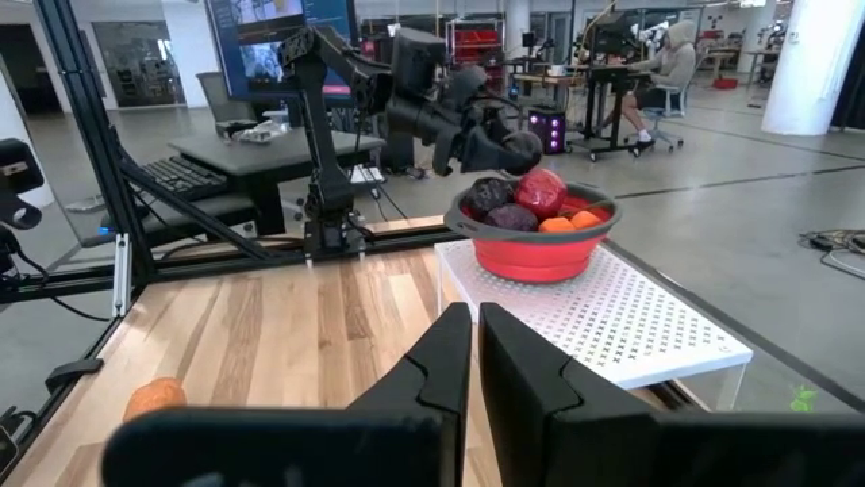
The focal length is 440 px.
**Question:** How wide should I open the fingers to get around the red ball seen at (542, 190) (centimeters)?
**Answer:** 5.8 centimeters

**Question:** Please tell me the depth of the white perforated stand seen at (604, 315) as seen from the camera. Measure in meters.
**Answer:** 0.453 meters

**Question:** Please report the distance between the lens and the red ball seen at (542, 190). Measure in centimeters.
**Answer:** 51.4 centimeters

